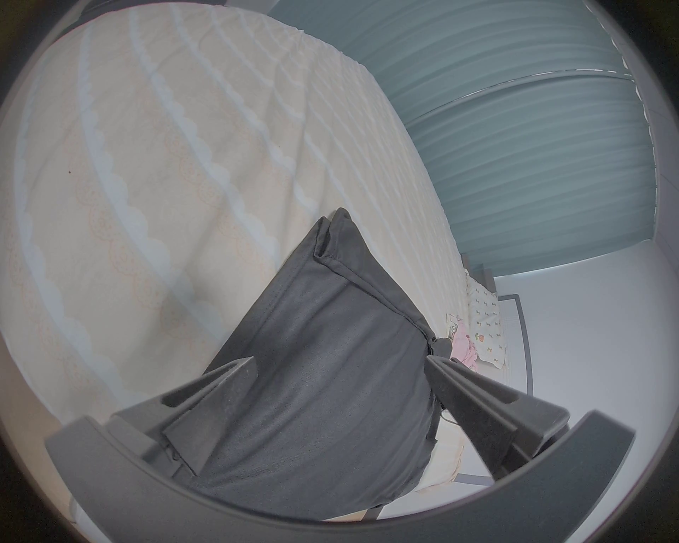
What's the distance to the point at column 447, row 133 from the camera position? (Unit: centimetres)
101.4 cm
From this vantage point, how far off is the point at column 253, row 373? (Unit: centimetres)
8.8 cm
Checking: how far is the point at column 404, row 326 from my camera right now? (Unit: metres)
0.315 m
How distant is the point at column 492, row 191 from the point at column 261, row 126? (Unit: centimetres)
168.1 cm
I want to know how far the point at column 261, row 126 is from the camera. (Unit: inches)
6.4 in
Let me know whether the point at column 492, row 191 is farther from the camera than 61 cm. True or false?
true
